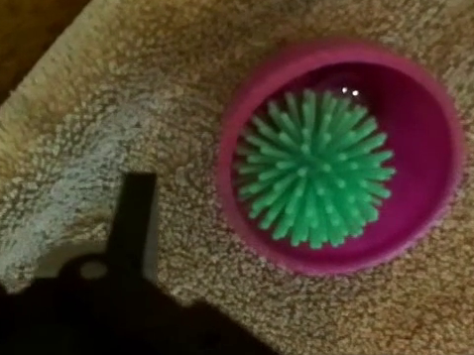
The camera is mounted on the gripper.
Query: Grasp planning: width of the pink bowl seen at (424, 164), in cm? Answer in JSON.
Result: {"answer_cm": 5.9}
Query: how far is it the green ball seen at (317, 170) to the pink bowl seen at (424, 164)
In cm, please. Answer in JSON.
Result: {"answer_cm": 2.9}
